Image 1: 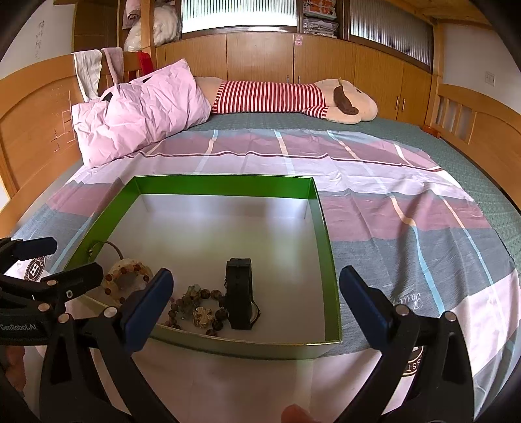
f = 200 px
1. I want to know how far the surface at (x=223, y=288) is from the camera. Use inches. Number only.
8.4
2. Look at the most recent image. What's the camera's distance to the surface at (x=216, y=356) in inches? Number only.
6.0
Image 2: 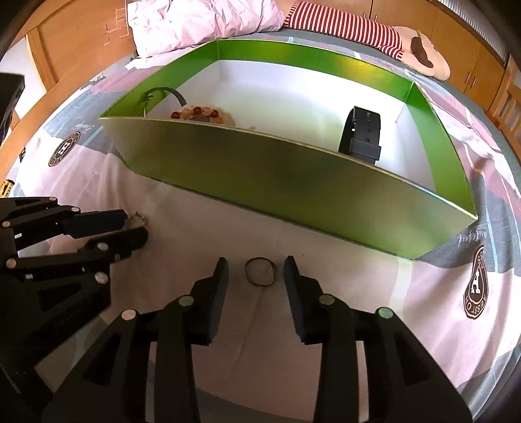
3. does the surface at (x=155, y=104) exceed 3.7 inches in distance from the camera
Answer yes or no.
Yes
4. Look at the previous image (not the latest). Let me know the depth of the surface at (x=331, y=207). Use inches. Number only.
12.6
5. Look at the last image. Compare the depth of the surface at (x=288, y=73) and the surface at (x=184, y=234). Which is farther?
surface at (x=288, y=73)
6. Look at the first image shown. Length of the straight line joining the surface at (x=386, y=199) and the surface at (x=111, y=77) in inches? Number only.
42.3
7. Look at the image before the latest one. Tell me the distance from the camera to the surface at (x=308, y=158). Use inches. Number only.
18.4
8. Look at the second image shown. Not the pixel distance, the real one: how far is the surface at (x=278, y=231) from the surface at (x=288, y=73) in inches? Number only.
8.4
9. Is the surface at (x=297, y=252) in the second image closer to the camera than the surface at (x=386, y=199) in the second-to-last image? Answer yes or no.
Yes
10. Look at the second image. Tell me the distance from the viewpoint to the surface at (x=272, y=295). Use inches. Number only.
4.7
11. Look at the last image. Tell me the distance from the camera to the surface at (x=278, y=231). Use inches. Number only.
5.5
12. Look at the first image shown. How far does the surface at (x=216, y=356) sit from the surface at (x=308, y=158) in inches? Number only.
17.6
